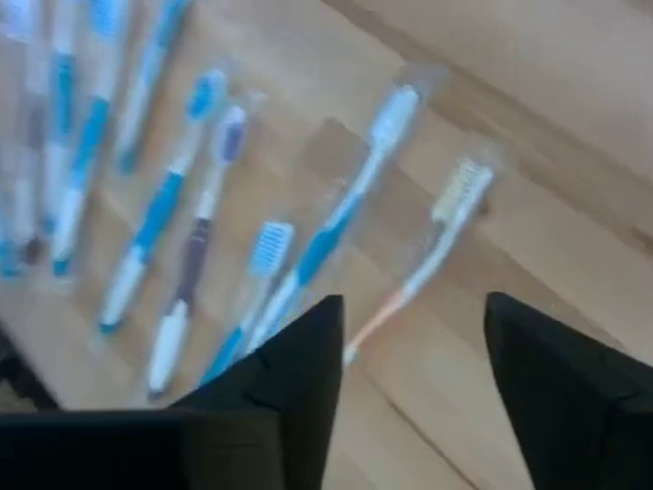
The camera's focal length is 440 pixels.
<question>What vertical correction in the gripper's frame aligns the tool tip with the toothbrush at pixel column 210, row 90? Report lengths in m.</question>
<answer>up by 0.048 metres</answer>
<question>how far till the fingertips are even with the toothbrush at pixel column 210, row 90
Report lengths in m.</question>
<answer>~0.165 metres</answer>
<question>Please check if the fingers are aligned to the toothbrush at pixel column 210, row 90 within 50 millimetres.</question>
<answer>no</answer>
